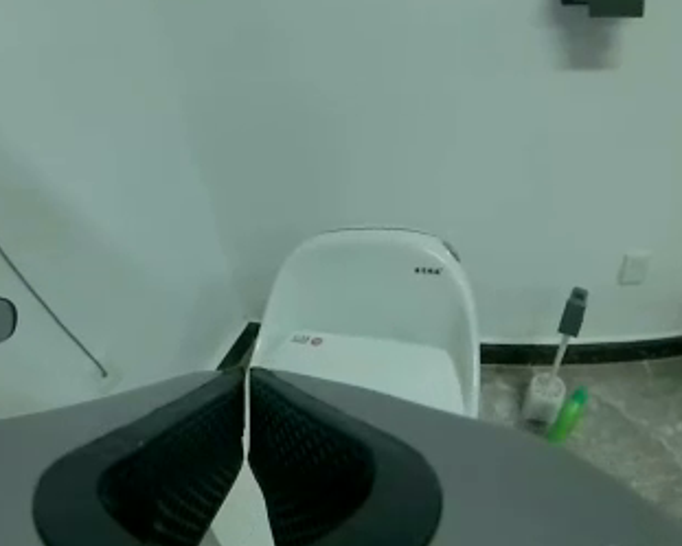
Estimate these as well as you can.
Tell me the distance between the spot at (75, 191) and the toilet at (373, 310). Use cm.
about 64.0 cm
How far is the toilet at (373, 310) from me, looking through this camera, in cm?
about 63.3 cm
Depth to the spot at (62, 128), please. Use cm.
about 45.9 cm
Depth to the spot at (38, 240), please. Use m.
about 0.446 m
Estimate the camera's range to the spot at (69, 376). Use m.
about 0.531 m
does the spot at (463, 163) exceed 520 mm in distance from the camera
yes
